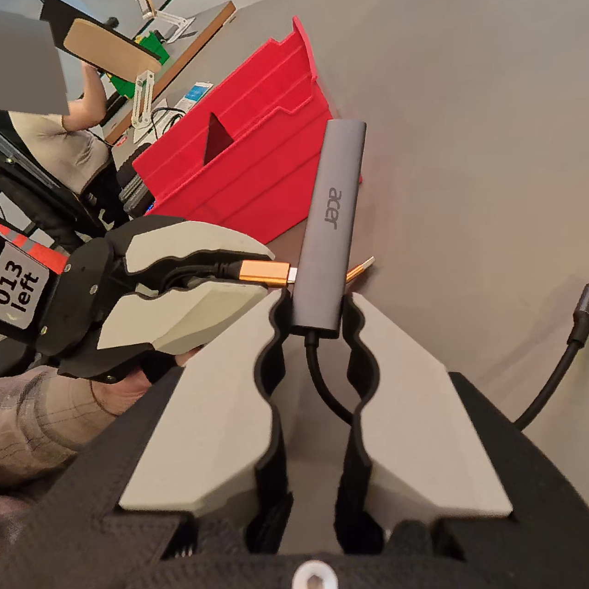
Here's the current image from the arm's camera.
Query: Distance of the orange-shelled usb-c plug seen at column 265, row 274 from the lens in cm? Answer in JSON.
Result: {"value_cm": 15.8}
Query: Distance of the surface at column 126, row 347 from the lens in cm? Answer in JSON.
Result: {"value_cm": 17.3}
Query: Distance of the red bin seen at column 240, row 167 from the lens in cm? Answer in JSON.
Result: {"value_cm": 34.1}
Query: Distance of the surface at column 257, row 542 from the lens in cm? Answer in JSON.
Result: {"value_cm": 20.2}
